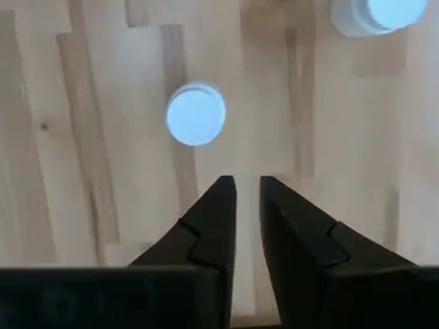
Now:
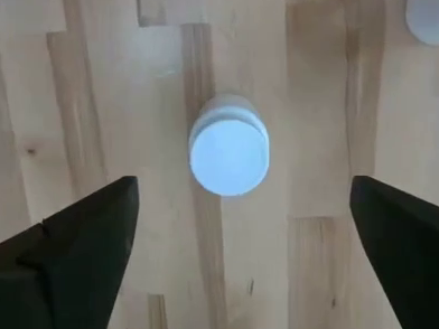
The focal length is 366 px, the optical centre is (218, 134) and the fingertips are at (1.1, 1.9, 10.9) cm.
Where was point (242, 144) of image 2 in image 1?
[203, 108]
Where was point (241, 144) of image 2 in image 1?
[203, 108]
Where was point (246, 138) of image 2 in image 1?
[206, 103]
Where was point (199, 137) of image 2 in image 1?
[171, 105]
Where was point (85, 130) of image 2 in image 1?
[87, 110]
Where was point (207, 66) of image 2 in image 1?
[181, 57]
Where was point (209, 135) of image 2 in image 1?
[178, 102]
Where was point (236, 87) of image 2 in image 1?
[204, 72]
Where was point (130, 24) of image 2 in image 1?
[121, 25]
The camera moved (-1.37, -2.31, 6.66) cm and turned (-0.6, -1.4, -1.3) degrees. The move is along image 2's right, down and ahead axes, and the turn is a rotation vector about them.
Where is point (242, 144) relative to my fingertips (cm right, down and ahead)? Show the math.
Match in image 1: (203, 108)
Lens distortion: small
Without the rotation = (203, 108) rotated by (0.6, 1.4, 1.3) degrees = (213, 104)
Parallax in y = 104 - 144 = -40 px
Pixels from centre = 104 - 134 = -30 px
Depth = (focal length * move down - pixels from centre * move ahead) / parallax = (366 * (-2.31) - (-30) * 6.66) / (-40) = (-845.46 - (-199.8)) / (-40) = -645.66 / (-40) = 16.1 cm
Right of the camera = (x - centre x) * depth / focal length = (242 - 218) * 16.1 / 366 = 1.1 cm
Down from the camera = (y - centre y) * depth / focal length = (144 - 134) * 16.1 / 366 = 0.4 cm
From the fingertips = (right, down, depth) - fingertips = (1.1, 0.4, 16.1) - (1.1, 1.9, 10.9) = (0.0, -1.5, 5.2) cm
Between the fingers? no
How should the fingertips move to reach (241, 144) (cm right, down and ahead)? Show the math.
Match in image 1: (203, 108)
Lens distortion: small
Without the rotation = (203, 108) rotated by (0.6, 1.4, 1.3) degrees = (213, 104)
Parallax in y = 104 - 144 = -40 px
Pixels from centre = 104 - 134 = -30 px
Depth = (focal length * move down - pixels from centre * move ahead) / parallax = (366 * (-2.31) - (-30) * 6.66) / (-40) = (-845.46 - (-199.8)) / (-40) = -645.66 / (-40) = 16.1 cm
Right of the camera = (x - centre x) * depth / focal length = (241 - 218) * 16.1 / 366 = 1.0 cm
Down from the camera = (y - centre y) * depth / focal length = (144 - 134) * 16.1 / 366 = 0.4 cm
From the fingertips = (right, down, depth) - fingertips = (1.0, 0.4, 16.1) - (1.1, 1.9, 10.9) = (-0.1, -1.5, 5.2) cm
Between the fingers? no
